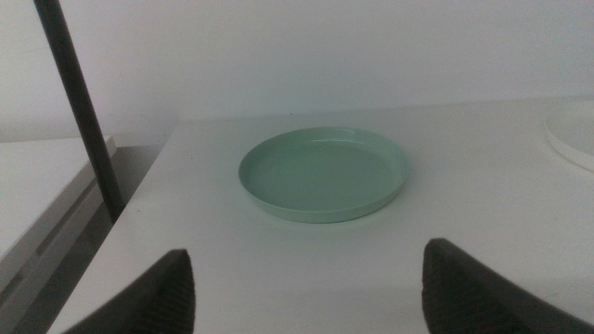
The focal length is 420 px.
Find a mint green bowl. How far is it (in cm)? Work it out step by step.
Position in the image: (322, 174)
Edges: (239, 174), (406, 174)
Apparent size = 406 − 239 = 167 px
Real size ≈ 18.4 cm
Distance from the camera = focal length × real size ÷ apparent size = 420 × 18.4 ÷ 167 = 46.3 cm
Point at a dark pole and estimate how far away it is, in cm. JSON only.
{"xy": [104, 163], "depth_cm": 43.2}
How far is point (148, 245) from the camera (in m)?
0.399
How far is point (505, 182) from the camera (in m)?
0.444
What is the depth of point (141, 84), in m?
0.630
